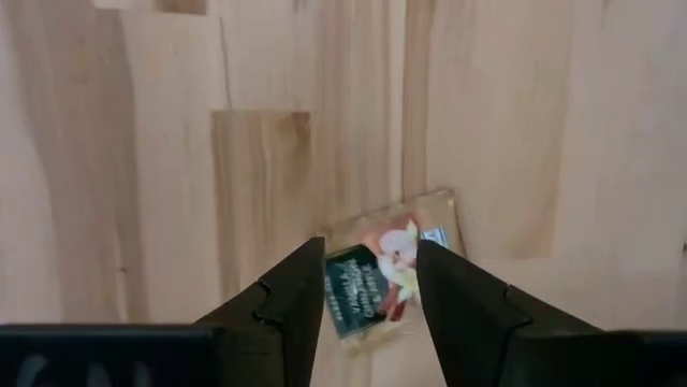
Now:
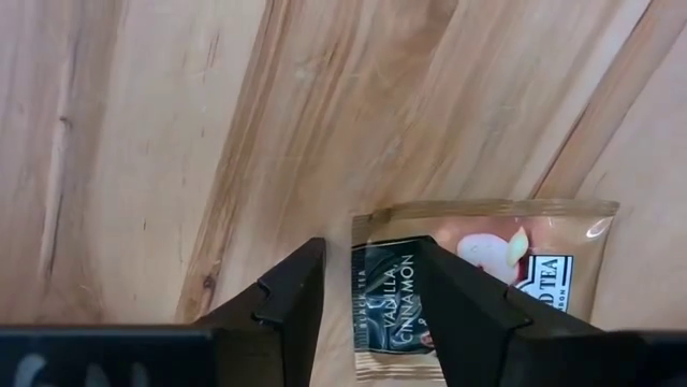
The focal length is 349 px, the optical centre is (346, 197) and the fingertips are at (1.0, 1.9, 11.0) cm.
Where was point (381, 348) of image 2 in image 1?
[356, 328]
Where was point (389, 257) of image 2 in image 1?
[340, 265]
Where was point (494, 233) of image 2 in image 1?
[396, 228]
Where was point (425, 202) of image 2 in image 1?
[346, 220]
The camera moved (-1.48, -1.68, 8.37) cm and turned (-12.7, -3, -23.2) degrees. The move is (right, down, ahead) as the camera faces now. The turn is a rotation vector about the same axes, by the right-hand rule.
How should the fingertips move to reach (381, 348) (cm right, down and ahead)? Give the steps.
Match in image 1: (356, 328)
Lens distortion: small
Without the rotation = (356, 328) rotated by (12.7, 3, 23.2) degrees = (338, 245)
Parallax in y = 245 - 348 = -103 px
Pixels from centre = 245 - 197 = 48 px
Depth = (focal length * move down - pixels from centre * move ahead) / parallax = (349 * (-1.68) - 48 * 8.37) / (-103) = (-586.32 - 401.76) / (-103) = -988.08 / (-103) = 9.6 cm
Right of the camera = (x - centre x) * depth / focal length = (381 - 346) * 9.6 / 349 = 1.0 cm
Down from the camera = (y - centre y) * depth / focal length = (348 - 197) * 9.6 / 349 = 4.2 cm
From the fingertips = (right, down, depth) - fingertips = (1.0, 4.2, 9.6) - (1.0, 1.9, 11.0) = (0.0, 2.3, -1.4) cm
Is that point where the fingertips would close? maybe
